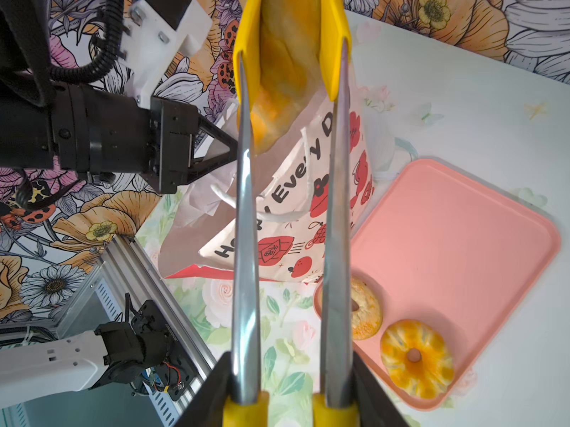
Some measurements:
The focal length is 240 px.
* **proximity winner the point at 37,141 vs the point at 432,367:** The point at 37,141
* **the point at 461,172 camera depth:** 14.9 in
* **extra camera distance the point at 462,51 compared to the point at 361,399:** 14.1 in
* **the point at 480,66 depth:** 16.0 in
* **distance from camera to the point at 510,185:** 13.8 in
